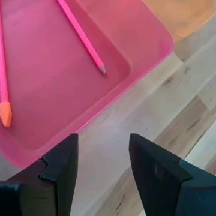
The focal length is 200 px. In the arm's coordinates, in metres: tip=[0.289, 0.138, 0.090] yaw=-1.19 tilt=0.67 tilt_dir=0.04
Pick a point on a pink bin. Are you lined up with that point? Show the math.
Pink bin: pixel (47, 78)
Where the gripper would land if it went straight down: (74, 153)
Offset right in the picture ≈ -0.034 m
Offset up in the picture ≈ 0.082 m
Picture right, in the arm's axes = (cos(yaw), sin(yaw)) = (cos(-1.19), sin(-1.19)) = (0.372, -0.928)
Picture up, in the arm's axes = (-sin(yaw), cos(yaw)) = (0.928, 0.372)
Move = offset right * picture right + offset up * picture up = -0.034 * (0.372, -0.928) + 0.082 * (0.928, 0.372) = (0.063, 0.062) m
Target = tip + move = (0.289, 0.138) + (0.063, 0.062) = (0.352, 0.200) m
Length of the move = sqrt(0.063^2 + 0.062^2) = 0.088 m
Lined up (within 0.02 m)? 0.088 >= 0.02, so no
